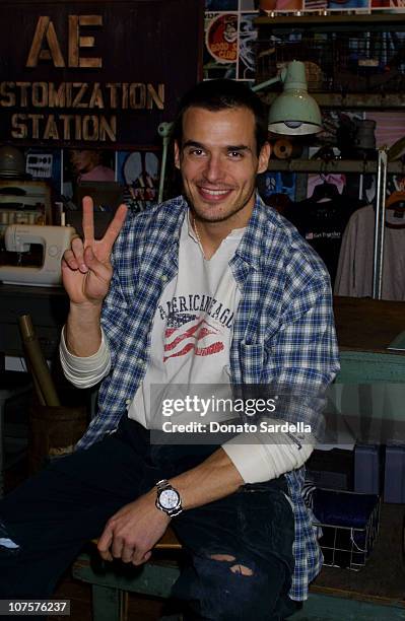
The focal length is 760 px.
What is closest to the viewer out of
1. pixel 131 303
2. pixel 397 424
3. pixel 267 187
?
pixel 131 303

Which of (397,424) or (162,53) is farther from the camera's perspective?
(162,53)

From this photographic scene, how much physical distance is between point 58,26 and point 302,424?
424 centimetres

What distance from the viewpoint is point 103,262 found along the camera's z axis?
1.88 metres

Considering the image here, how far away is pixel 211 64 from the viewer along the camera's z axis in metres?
5.01

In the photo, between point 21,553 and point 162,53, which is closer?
point 21,553

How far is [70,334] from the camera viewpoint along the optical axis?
1895 millimetres

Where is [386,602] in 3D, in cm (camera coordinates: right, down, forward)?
(51, 81, 209)

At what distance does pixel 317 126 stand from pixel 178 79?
1852 mm

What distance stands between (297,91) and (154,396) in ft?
5.79

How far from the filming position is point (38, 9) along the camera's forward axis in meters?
5.20

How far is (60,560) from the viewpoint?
1.82 meters

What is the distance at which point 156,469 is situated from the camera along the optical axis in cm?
194

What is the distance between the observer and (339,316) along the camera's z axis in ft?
9.77

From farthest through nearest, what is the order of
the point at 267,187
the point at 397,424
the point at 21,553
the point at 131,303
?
the point at 267,187 → the point at 397,424 → the point at 131,303 → the point at 21,553

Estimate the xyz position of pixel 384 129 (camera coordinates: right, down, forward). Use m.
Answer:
(1.16, -1.16, 4.84)

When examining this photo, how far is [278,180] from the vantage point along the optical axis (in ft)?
16.4

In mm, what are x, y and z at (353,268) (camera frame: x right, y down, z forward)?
(906, -252, 4523)

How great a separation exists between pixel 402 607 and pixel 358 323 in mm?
1074

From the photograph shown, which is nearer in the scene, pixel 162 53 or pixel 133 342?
pixel 133 342

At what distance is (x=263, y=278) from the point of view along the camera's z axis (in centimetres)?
193

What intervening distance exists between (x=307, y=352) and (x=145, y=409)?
499 mm

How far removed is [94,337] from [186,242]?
42 centimetres
